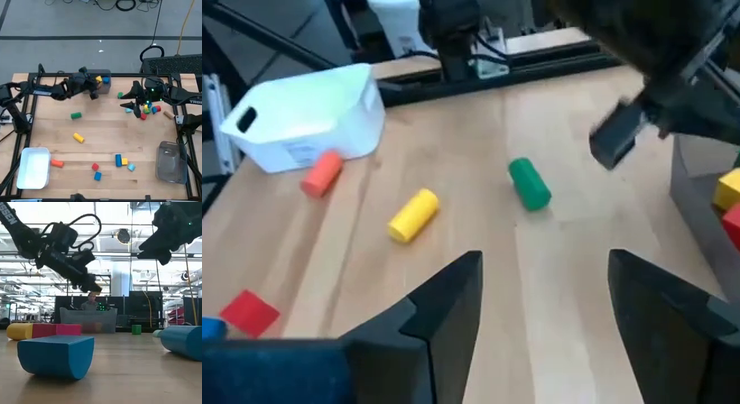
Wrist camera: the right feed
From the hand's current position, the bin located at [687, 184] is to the right.
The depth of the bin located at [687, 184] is 34 cm.
